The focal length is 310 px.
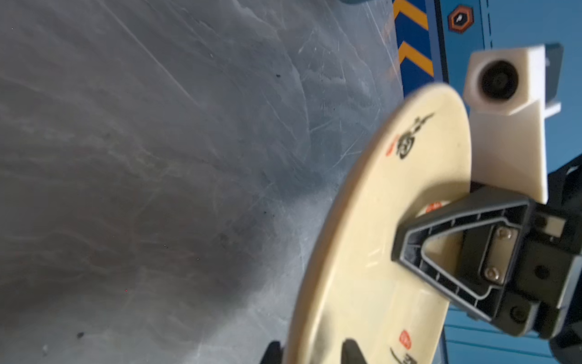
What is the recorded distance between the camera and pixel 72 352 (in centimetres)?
11.5

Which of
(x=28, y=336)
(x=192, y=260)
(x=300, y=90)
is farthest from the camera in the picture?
(x=300, y=90)

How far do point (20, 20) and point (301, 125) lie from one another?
0.174m

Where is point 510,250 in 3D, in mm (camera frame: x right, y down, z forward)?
(114, 33, 149)

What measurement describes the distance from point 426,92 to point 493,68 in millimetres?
101

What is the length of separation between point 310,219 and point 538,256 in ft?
0.501

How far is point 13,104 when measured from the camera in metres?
0.107

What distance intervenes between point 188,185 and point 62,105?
0.058m

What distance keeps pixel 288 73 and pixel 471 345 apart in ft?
2.264

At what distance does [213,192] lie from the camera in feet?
0.563

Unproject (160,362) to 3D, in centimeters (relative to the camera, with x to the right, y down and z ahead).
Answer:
(-5.7, 7.5, 14.0)

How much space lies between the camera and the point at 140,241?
13.8 centimetres

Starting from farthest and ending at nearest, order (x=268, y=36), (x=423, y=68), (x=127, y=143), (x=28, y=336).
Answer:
(x=423, y=68), (x=268, y=36), (x=127, y=143), (x=28, y=336)

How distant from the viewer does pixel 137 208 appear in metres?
0.138

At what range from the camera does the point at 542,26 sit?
0.484m

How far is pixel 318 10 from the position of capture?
0.295 meters

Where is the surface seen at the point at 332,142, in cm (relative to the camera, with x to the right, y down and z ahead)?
(4.1, -3.6, 29.5)

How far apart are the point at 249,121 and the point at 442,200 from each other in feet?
0.406

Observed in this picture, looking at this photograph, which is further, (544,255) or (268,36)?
(268,36)

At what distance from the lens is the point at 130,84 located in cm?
14.0

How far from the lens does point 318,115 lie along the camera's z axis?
278mm

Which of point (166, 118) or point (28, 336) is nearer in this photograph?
point (28, 336)

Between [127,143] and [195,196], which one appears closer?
[127,143]
